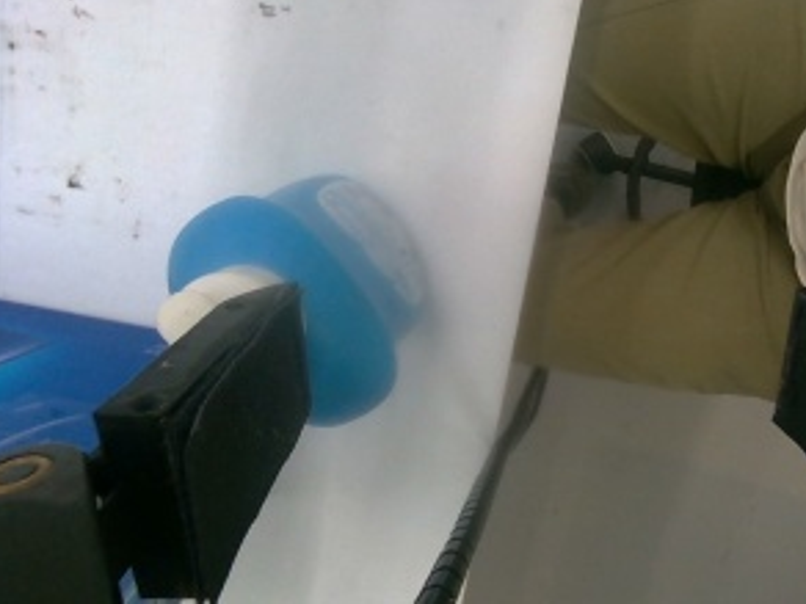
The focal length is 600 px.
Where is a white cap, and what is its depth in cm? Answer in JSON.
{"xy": [197, 293], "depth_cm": 14.1}
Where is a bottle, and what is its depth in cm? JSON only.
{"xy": [318, 235], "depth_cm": 18.6}
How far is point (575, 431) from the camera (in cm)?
101.3
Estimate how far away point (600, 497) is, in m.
1.038
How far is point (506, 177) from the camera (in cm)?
33.8
